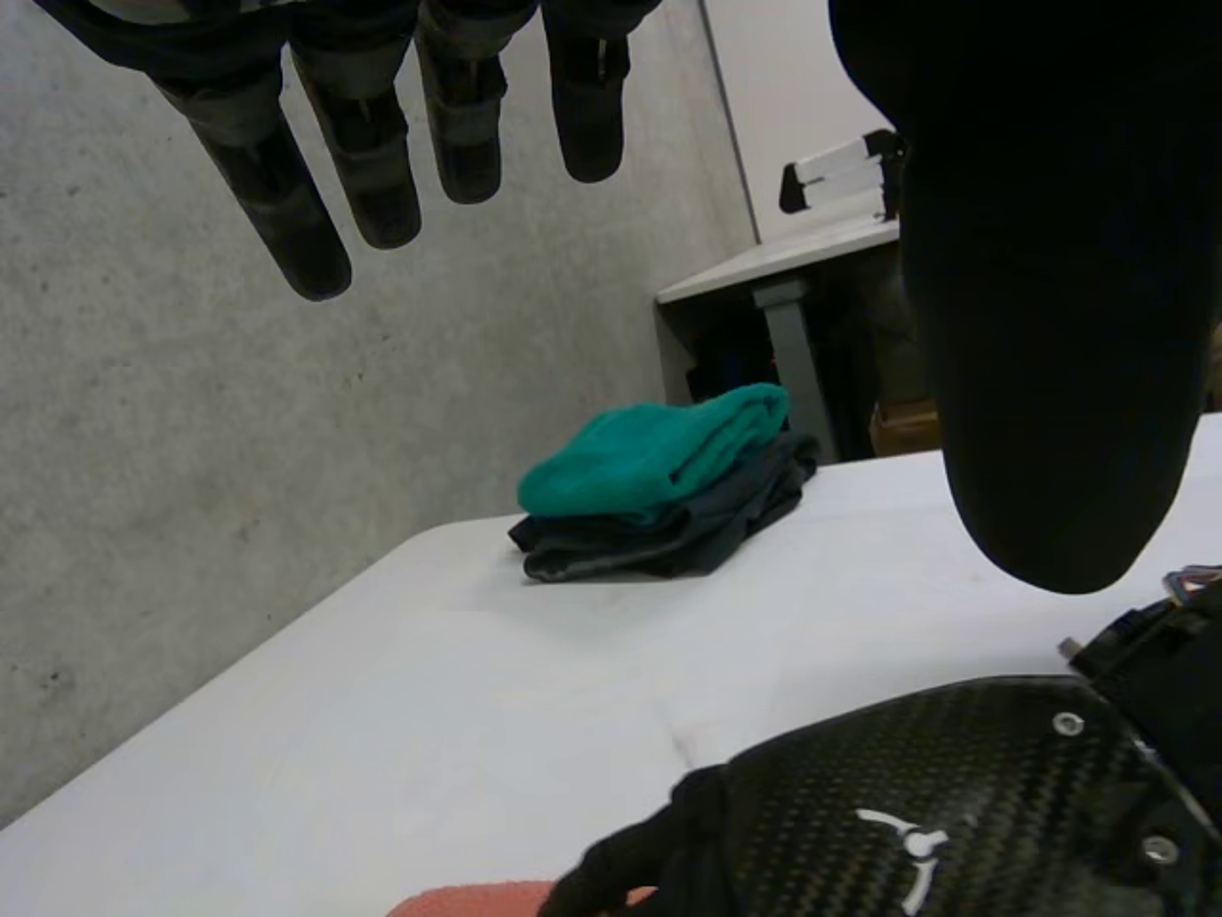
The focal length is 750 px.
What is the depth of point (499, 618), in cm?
62.1
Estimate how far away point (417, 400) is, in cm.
100.3
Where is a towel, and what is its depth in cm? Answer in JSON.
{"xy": [638, 459], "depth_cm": 59.3}
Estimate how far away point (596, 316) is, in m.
1.50
